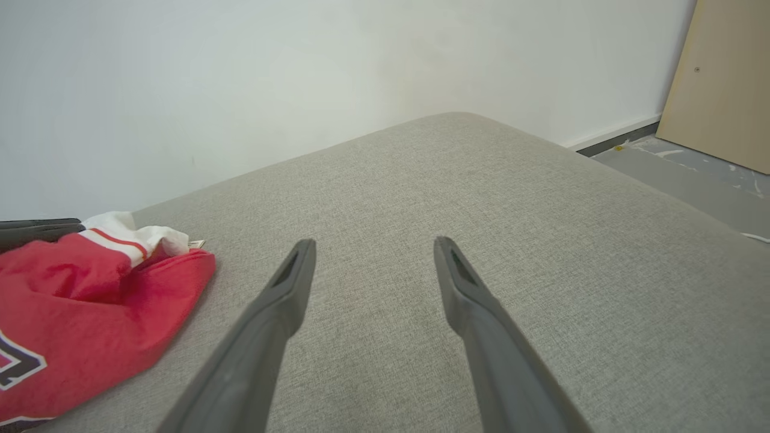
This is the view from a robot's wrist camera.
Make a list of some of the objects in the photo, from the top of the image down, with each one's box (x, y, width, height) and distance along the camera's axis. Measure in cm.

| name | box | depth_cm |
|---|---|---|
| black plastic object | [434, 237, 156, 195] | 5.8 |
| black plastic object | [158, 239, 158, 194] | 5.8 |

